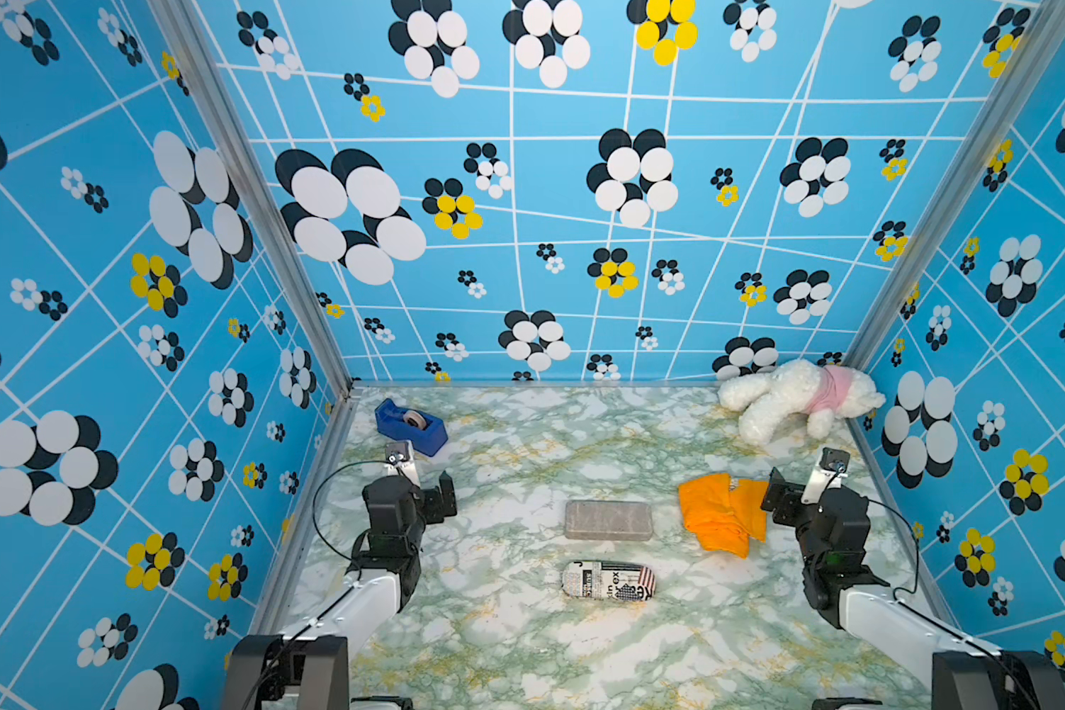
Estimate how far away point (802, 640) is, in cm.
85.7
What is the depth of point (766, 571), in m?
0.939
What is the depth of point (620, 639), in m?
0.862
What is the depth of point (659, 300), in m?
1.098
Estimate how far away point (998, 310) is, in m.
0.831
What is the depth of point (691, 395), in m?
1.212
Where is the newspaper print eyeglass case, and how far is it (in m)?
(590, 579), 0.885 m
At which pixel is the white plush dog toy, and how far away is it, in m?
(818, 394), 1.083 m
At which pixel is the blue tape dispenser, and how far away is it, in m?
(415, 429), 1.070 m
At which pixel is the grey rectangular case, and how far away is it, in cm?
(612, 521), 96.6 cm
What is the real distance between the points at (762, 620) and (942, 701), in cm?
44.2
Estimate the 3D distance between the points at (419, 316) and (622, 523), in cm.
61.8
